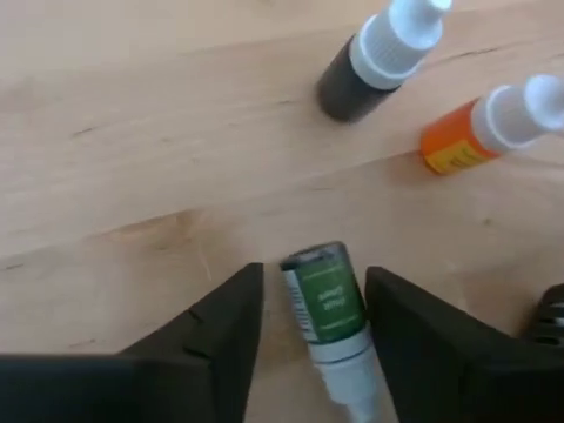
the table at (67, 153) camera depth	97 millimeters
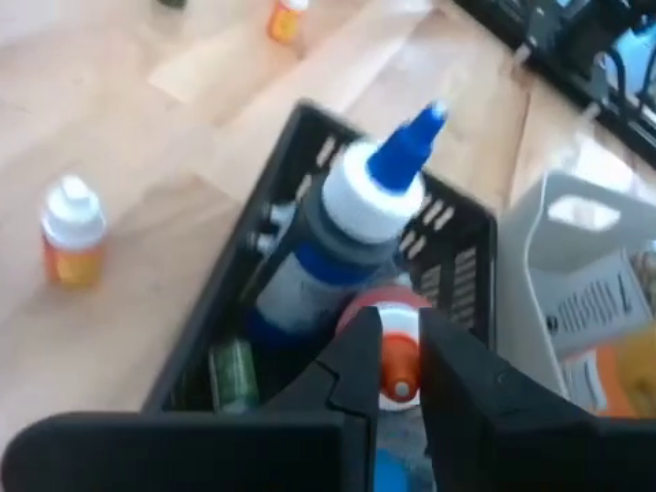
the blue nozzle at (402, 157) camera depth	115 millimeters
